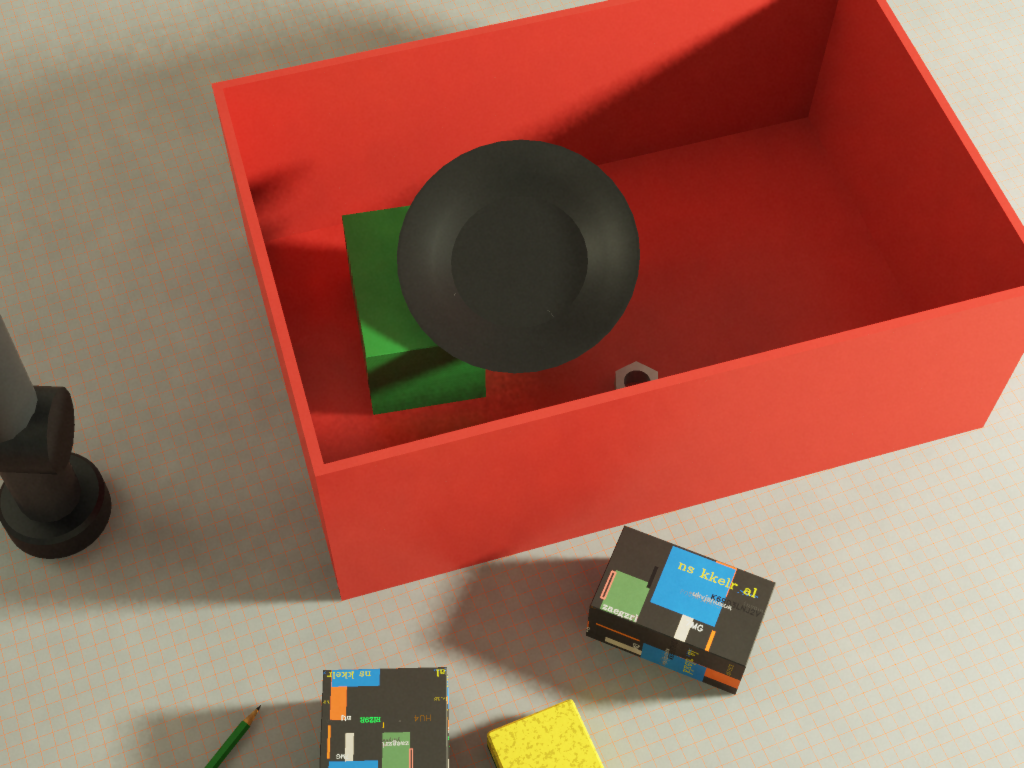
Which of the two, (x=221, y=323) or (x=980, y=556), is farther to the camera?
(x=221, y=323)

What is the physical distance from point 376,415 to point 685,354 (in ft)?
0.964

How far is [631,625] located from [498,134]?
1.662 feet

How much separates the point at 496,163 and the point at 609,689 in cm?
46.2

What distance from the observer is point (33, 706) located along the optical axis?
1.216 meters

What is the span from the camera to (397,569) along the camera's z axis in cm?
124.9

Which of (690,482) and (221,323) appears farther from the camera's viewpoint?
(221,323)

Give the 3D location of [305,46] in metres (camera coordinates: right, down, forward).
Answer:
(-0.222, -0.363, 1.610)

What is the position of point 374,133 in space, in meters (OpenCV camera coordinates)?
(-0.127, -0.232, 1.384)

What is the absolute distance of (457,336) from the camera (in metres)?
1.283

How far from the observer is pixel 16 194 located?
149.8 cm

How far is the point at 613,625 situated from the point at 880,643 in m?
0.231

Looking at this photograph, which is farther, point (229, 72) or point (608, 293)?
point (229, 72)

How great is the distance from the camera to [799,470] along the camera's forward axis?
132.3cm

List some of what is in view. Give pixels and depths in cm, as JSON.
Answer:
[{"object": "box", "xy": [679, 609], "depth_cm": 119.9}]

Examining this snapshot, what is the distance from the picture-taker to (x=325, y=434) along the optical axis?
135.1 centimetres

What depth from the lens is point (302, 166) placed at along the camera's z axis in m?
1.392

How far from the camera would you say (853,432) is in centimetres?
129.1
